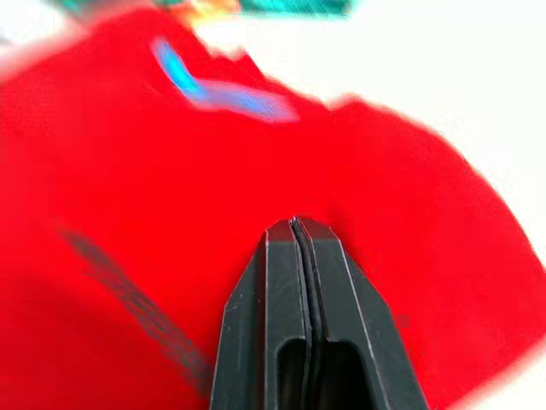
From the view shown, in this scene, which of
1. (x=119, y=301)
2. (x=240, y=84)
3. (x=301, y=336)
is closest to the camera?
(x=301, y=336)

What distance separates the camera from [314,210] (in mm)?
107

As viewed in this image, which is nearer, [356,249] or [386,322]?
[386,322]

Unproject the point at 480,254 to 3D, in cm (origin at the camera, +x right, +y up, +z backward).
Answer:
(6.1, -1.5, -9.7)

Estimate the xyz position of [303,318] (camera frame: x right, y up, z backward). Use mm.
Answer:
(5, -20, -59)

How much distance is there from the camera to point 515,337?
86 millimetres

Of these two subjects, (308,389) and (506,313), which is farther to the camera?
(506,313)

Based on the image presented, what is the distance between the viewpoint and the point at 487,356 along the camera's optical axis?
0.084 meters

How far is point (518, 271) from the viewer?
95 mm

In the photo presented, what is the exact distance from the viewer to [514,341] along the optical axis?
8.5cm

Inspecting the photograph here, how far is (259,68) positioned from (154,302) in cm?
15.1

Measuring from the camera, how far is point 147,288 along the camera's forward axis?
0.086m

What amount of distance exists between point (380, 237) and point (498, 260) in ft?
0.115

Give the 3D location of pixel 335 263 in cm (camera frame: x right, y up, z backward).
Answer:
(1.3, -1.2, -6.8)

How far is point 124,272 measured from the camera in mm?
88

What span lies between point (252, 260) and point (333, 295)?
0.021 metres

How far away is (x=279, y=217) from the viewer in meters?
0.104

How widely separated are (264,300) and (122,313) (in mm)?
41

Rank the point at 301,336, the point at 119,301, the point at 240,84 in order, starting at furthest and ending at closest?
the point at 240,84, the point at 119,301, the point at 301,336

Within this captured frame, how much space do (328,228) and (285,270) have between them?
0.020 m

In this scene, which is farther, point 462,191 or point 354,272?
point 462,191

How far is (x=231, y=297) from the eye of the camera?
0.067m

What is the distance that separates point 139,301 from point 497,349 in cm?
9.2
